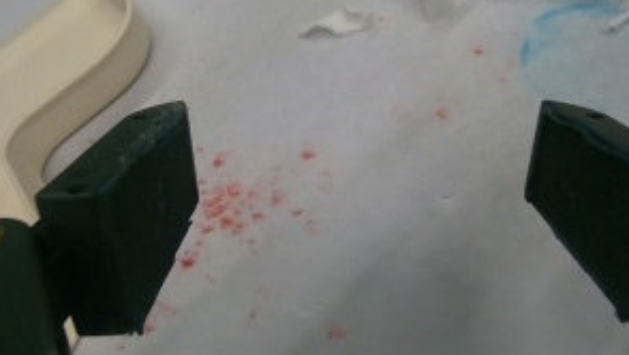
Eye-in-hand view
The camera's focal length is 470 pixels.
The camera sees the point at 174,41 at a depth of 209 millimeters.
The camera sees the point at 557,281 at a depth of 114 millimeters.
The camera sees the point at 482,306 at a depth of 116 millimeters.
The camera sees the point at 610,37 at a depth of 144 millimeters.
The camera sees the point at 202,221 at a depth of 154 millimeters.
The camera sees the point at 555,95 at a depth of 140 millimeters.
